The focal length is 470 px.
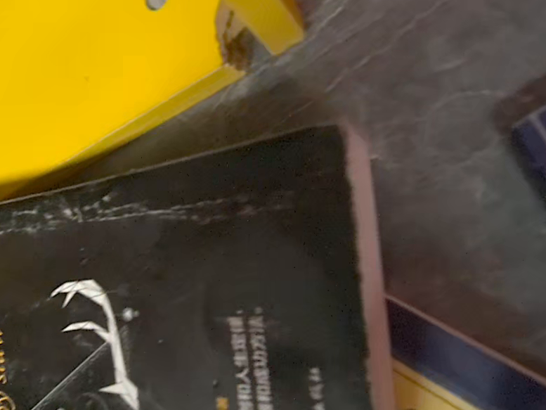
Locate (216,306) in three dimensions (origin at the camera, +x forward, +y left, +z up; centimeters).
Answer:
(13.1, 1.7, -2.7)

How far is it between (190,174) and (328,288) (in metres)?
0.05

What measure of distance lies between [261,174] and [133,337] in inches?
2.47

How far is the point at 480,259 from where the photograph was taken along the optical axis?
134mm

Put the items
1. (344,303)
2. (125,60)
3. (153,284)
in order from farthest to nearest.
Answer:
(125,60), (153,284), (344,303)

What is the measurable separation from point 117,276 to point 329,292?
6.9 centimetres

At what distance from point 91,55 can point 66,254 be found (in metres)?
0.07

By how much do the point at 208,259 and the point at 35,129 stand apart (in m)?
0.11

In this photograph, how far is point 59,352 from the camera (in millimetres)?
152

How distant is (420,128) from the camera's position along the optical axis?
0.470ft

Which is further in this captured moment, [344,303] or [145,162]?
[145,162]

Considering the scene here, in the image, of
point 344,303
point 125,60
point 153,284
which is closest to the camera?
point 344,303

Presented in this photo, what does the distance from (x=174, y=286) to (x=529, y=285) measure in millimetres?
94

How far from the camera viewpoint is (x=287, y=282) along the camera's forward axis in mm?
123

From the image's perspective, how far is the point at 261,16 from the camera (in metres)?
0.14

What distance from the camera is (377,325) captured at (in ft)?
0.38

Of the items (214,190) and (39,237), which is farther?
(39,237)

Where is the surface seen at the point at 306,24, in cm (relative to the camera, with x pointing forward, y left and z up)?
(15.9, -0.9, 5.3)

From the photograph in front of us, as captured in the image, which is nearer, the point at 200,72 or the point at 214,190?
the point at 214,190

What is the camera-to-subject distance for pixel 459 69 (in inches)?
5.58

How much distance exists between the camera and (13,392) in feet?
0.52

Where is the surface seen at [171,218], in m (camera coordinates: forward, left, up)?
(0.139, 0.031, -0.004)

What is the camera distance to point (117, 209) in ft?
0.48
